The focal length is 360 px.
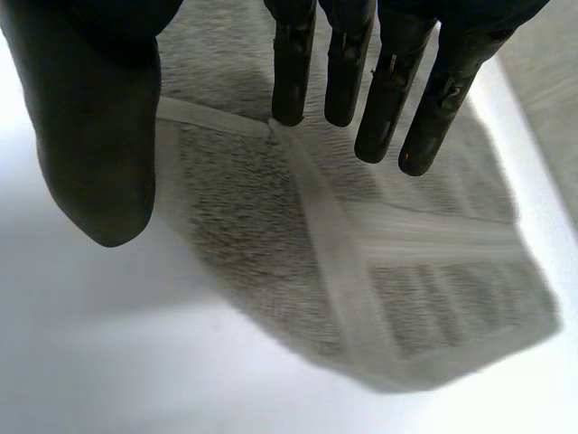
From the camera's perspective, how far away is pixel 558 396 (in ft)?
1.186

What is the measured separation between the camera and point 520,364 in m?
0.345

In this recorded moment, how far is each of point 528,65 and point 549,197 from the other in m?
0.237

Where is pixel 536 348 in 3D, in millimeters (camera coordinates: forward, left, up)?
(365, -260, -139)

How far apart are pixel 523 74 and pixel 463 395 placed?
55.8 cm

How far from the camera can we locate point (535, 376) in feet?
1.159

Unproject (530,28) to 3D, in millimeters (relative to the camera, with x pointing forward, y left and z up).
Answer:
(598, -415, 315)

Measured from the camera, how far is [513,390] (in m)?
0.329

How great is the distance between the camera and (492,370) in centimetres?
32.3

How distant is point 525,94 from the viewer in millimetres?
596

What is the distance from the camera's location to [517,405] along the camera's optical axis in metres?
0.325

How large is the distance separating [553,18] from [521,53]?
0.060m

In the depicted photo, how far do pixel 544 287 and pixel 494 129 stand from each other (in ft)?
0.727

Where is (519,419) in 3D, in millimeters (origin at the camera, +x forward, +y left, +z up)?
(320, -212, -187)

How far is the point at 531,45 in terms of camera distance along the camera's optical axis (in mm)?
595

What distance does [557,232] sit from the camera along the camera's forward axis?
49.5cm
